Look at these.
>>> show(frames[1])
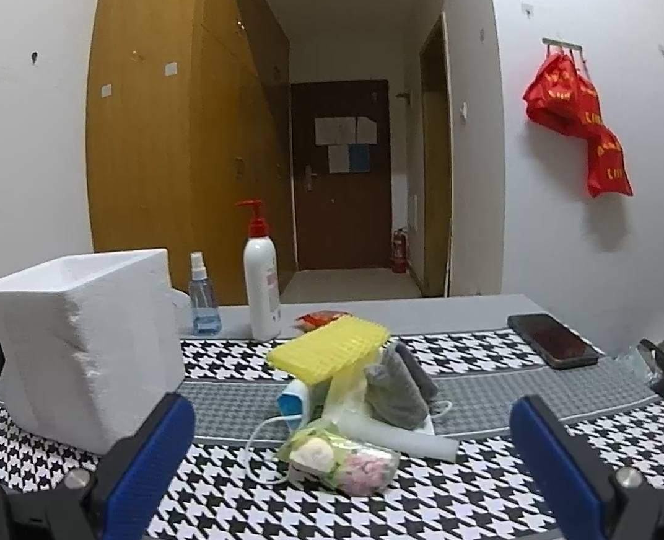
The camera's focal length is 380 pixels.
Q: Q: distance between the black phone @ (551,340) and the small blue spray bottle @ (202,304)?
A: Around 20.4 inches.
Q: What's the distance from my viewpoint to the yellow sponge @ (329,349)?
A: Around 13.7 inches.
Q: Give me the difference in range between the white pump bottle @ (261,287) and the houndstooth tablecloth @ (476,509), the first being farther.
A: Around 12.1 inches.
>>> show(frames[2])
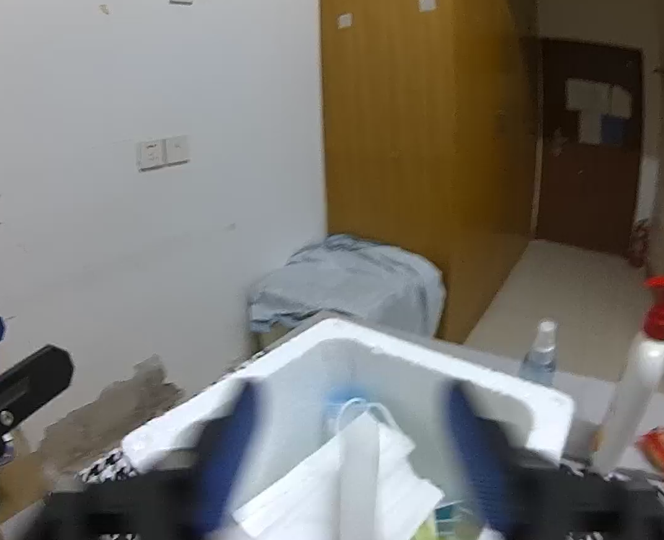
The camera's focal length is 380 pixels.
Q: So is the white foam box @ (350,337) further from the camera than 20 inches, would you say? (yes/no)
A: No.
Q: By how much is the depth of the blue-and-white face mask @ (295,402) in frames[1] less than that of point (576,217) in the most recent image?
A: 111.8 inches.
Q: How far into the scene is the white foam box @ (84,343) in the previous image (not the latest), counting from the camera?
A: Around 10.2 inches.
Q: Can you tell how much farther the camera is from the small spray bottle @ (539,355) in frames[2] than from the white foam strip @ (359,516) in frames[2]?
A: Around 5.7 inches.
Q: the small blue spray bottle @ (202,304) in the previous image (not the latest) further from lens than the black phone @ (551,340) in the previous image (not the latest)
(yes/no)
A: Yes.
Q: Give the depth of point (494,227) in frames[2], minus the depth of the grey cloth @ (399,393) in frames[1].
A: 65.4 inches.
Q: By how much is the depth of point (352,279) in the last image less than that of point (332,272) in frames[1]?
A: 105.6 inches.
